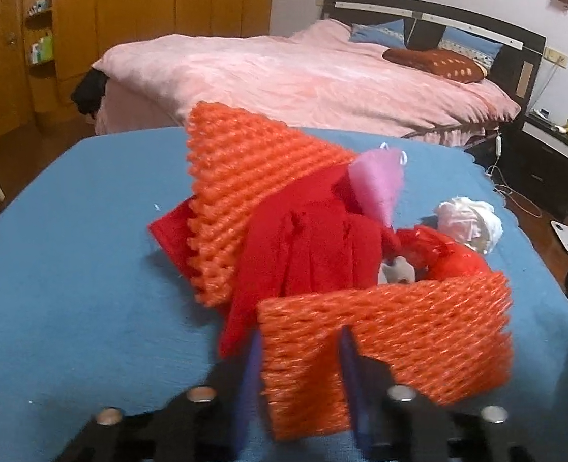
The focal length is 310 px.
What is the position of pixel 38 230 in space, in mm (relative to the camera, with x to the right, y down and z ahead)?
(-227, -6, 222)

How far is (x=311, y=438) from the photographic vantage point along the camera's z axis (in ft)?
0.379

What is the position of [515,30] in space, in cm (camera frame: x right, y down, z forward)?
(146.0, -135.8, 128.1)

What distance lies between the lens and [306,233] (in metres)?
0.136

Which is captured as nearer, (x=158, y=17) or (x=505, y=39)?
(x=505, y=39)

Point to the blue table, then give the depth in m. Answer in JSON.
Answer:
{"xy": [61, 315], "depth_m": 0.158}

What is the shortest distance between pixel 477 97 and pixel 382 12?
1493mm

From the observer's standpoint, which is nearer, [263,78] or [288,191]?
[288,191]

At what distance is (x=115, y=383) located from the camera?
5.10 inches

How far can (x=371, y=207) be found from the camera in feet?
0.519

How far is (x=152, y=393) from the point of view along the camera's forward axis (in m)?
0.129

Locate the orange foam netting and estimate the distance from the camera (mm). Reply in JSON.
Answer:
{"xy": [382, 346], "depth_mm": 115}

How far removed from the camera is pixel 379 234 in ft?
0.477

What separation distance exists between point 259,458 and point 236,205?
0.377ft

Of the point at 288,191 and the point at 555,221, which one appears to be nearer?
the point at 288,191

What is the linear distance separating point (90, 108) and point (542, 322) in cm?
185.9

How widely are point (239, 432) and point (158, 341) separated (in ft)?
0.357

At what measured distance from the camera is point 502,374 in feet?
0.406

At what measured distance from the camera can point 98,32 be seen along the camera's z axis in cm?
193.5
